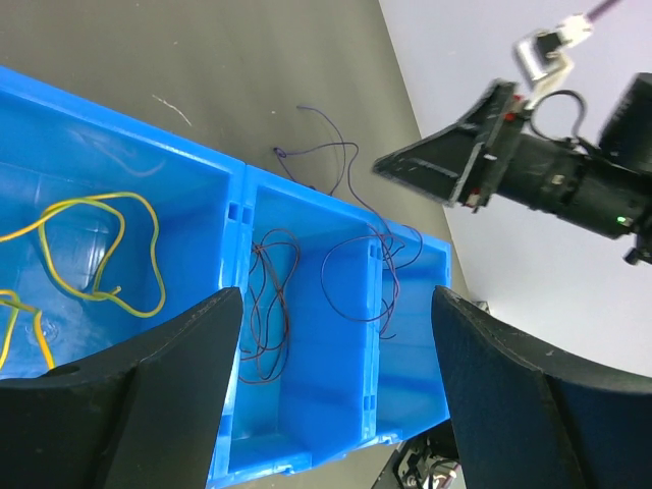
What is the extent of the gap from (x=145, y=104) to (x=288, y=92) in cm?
18.1

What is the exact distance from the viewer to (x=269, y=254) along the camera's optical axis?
416mm

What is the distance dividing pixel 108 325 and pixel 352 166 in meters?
0.363

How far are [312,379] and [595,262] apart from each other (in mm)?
537

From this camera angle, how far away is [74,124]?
20.8cm

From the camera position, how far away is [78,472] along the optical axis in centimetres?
6.1

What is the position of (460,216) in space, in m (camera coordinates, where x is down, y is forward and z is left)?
(-0.054, 0.747, -0.244)

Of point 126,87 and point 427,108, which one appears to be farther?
point 427,108

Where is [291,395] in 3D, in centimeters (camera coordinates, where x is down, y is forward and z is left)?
(15.1, 39.7, 3.9)

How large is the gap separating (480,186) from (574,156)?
75 millimetres

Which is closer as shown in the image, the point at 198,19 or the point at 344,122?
the point at 198,19

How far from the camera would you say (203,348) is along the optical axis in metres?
0.108

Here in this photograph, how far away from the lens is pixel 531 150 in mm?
320

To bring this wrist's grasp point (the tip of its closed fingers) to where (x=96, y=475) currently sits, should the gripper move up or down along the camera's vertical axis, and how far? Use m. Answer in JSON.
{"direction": "down", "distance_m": 0.019}

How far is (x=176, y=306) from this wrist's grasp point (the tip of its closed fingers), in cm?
17.7

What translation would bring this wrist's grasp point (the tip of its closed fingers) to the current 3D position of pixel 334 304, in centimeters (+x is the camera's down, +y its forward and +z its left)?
(3.8, 23.5, -0.2)

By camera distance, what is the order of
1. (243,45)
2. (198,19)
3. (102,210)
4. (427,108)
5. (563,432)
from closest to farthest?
1. (563,432)
2. (102,210)
3. (198,19)
4. (243,45)
5. (427,108)

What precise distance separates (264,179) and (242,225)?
4.0cm

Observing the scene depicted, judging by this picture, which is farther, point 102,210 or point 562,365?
point 102,210

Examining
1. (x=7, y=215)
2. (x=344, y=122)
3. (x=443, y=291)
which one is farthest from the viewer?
(x=344, y=122)

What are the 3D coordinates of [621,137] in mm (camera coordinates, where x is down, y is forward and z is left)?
(-78, 285, -211)

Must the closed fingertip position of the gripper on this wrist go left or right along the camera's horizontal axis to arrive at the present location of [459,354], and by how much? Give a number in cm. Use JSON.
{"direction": "right", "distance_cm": 3.5}

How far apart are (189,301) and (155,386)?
7.97 inches

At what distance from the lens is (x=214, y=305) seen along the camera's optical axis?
0.399ft

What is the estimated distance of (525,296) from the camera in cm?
74.7

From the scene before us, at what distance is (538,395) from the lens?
2.70 inches

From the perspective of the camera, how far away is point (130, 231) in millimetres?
314
